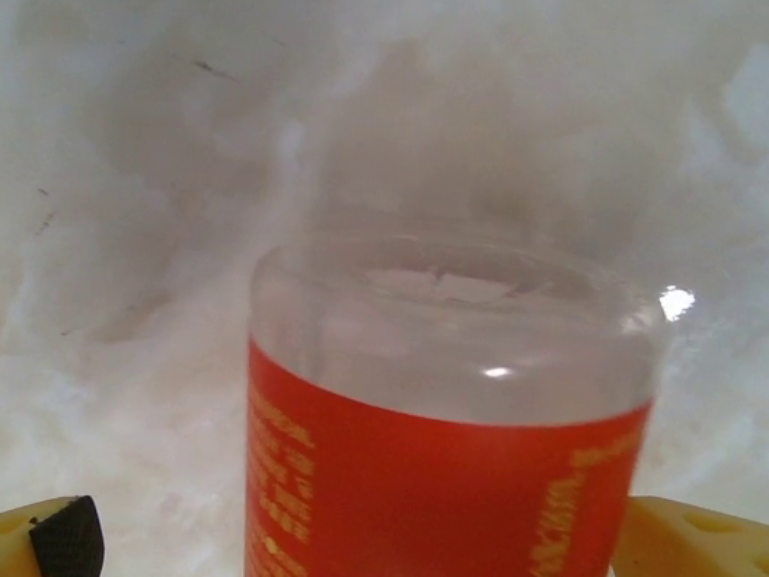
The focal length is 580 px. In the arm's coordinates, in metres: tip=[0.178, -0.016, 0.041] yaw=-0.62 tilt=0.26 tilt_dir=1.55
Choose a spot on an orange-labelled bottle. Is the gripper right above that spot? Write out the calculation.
Orange-labelled bottle: pixel (447, 515)
Going straight down, the gripper lands at: (356, 525)
Error right in the image: about 0.013 m
Error up in the image: about 0.016 m
Image right, in the arm's axes = (cos(yaw), sin(yaw)) = (cos(-0.62), sin(-0.62)) = (0.814, -0.581)
Image up, in the arm's axes = (-sin(yaw), cos(yaw)) = (0.581, 0.814)
Move = error right * image right + error up * image up = 0.013 * (0.814, -0.581) + 0.016 * (0.581, 0.814) = (0.020, 0.005) m
Goal = tip + move = (0.178, -0.016) + (0.020, 0.005) = (0.198, -0.011) m
Length of the move = sqrt(0.020^2 + 0.005^2) = 0.021 m
Lined up (within 0.02 m)? 0.021 >= 0.02, so no
